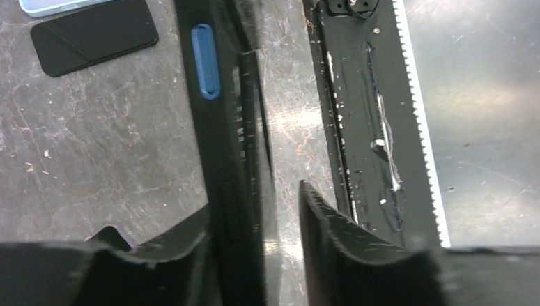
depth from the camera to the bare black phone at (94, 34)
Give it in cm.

38.4

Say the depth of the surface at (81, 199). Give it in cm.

36.6

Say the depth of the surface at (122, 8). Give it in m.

0.392

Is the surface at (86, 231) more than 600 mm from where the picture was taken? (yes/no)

no

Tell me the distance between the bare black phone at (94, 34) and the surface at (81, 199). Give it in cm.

21.0

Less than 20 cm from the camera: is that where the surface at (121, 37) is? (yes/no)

no

